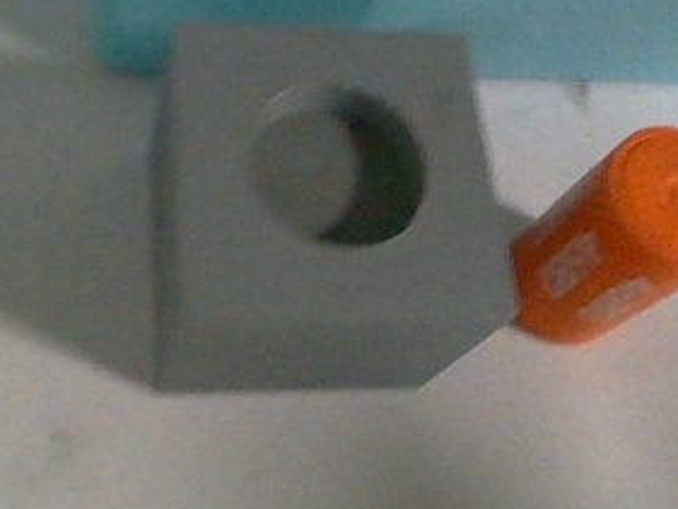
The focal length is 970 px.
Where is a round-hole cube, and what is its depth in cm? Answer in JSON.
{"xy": [317, 208], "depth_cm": 27.0}
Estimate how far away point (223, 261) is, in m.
0.247
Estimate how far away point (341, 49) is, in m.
0.280
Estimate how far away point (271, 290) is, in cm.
24.6
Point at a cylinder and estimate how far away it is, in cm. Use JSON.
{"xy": [628, 232], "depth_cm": 27.3}
